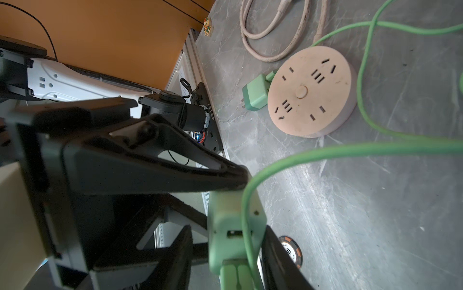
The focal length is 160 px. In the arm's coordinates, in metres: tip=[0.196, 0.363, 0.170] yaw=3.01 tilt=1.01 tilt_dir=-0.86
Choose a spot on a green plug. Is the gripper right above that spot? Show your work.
Green plug: pixel (234, 226)
Going straight down, the gripper lands at: (327, 200)
Gap right in the picture ≈ 0.020 m (measured in the arm's xy plane; from this camera angle, the point appears left of the landing spot)
Gap up in the picture ≈ 0.013 m (measured in the arm's xy plane; from this camera angle, the point appears below the landing spot)
Picture right, in the arm's axes = (cos(yaw), sin(yaw)) = (cos(3.01), sin(3.01)) = (-0.991, 0.131)
Picture up, in the arm's axes = (-sin(yaw), cos(yaw)) = (-0.131, -0.991)
Move = gap right * picture right + gap up * picture up = 0.020 * (-0.991, 0.131) + 0.013 * (-0.131, -0.991) = (-0.022, -0.010) m
New position = tip + move = (0.196, 0.363) + (-0.022, -0.010) = (0.174, 0.353) m
Length of the move = sqrt((-0.022)^2 + (-0.010)^2) = 0.024 m
Lined up (within 0.02 m)? 0.024 >= 0.02, so no
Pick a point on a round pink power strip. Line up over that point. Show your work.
Round pink power strip: pixel (311, 91)
Going straight down, the gripper lands at: (327, 200)
Gap right in the picture ≈ 0.002 m
Gap up in the picture ≈ 0.117 m
Picture right, in the arm's axes = (cos(yaw), sin(yaw)) = (cos(3.01), sin(3.01)) = (-0.991, 0.131)
Picture up, in the arm's axes = (-sin(yaw), cos(yaw)) = (-0.131, -0.991)
Move = gap right * picture right + gap up * picture up = 0.002 * (-0.991, 0.131) + 0.117 * (-0.131, -0.991) = (-0.017, -0.116) m
New position = tip + move = (0.196, 0.363) + (-0.017, -0.116) = (0.179, 0.247) m
Length of the move = sqrt((-0.017)^2 + (-0.116)^2) = 0.117 m
Already lined up (within 0.02 m)? 0.117 >= 0.02, so no
